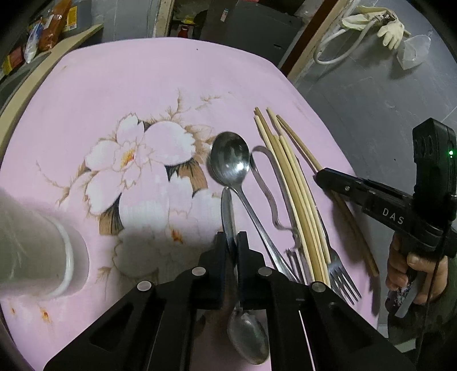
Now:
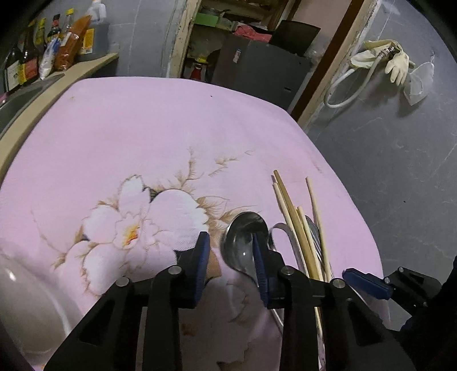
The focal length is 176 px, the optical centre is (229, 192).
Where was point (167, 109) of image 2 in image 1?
[156, 62]
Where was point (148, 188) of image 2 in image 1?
[142, 122]
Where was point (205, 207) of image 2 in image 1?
[192, 132]
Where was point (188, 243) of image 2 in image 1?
[177, 159]
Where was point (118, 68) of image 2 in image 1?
[103, 37]
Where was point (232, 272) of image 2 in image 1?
[217, 185]
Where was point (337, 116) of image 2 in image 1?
[327, 73]
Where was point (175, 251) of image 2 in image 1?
[165, 166]
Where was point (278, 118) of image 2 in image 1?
[262, 67]
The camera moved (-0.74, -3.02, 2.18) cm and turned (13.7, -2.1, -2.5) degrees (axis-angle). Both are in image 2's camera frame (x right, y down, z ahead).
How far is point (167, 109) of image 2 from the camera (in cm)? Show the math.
In image 1: (156, 62)
Lens distortion: too large to triangulate
Depth ~ 20.2 cm
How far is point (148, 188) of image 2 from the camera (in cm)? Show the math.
In image 1: (142, 122)
Lens distortion: too large to triangulate
Depth ~ 13.2 cm
